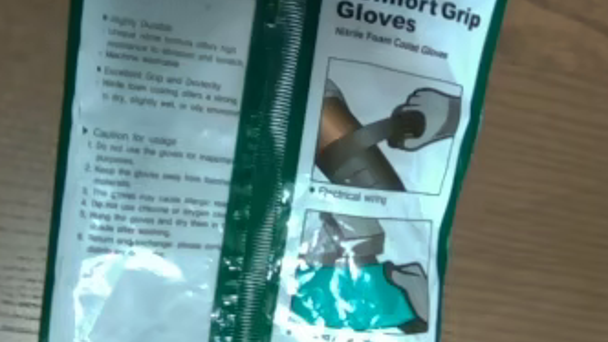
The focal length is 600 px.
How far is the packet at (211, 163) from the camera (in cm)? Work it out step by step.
Actual span ≈ 13.1 cm
Edges: (60, 149), (458, 186)
Span in the image = √((458 - 60)² + (186 - 149)²) = 400 px
Distance from the camera = focal length · actual span / span in the image = 600 · 13.1 / 400 = 19.6 cm
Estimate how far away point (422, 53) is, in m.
0.192
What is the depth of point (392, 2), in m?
0.187
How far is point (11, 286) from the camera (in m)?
0.190
